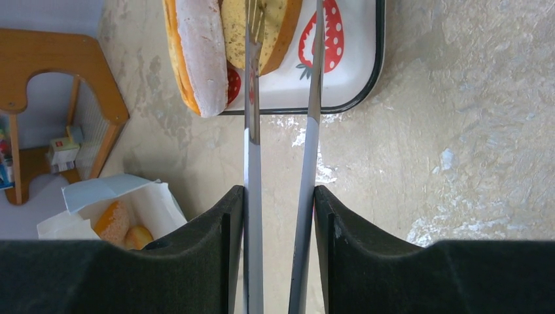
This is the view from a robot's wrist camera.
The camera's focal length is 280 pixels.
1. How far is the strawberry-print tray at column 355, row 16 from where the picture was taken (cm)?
~21.8cm.
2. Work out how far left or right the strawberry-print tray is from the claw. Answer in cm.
5.8cm to the right.
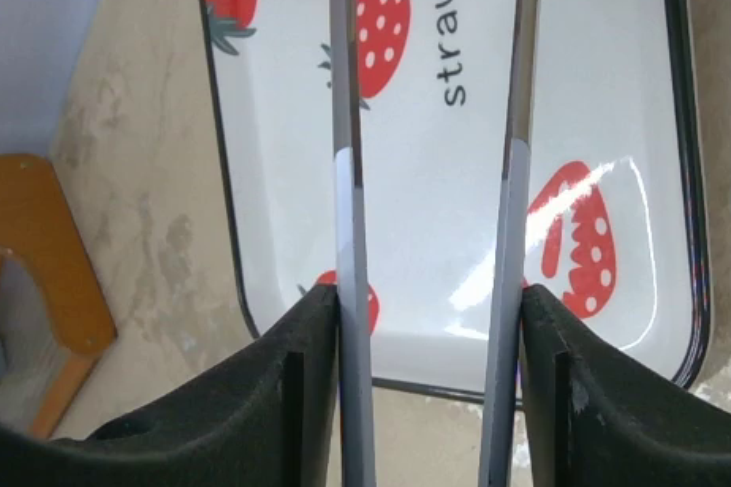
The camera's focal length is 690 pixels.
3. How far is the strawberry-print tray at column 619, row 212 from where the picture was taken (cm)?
~24.1cm.
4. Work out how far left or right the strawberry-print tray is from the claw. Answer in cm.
6.5cm to the right.
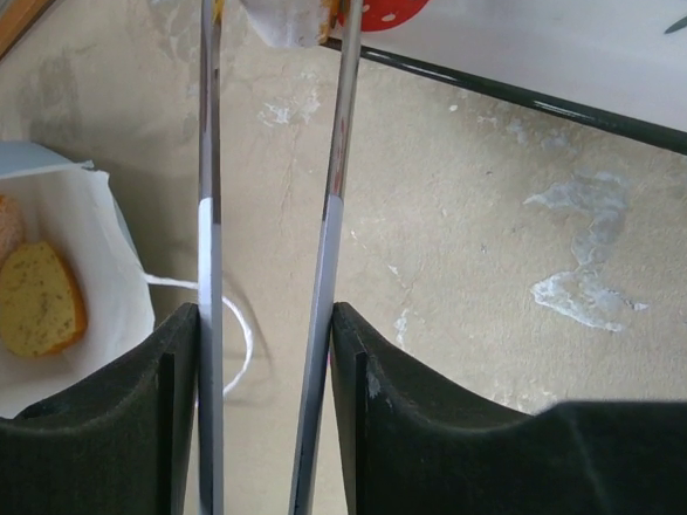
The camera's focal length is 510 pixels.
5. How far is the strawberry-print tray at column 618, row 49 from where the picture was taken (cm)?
~16.3cm.
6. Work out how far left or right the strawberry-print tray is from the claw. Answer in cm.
11.5cm to the right.
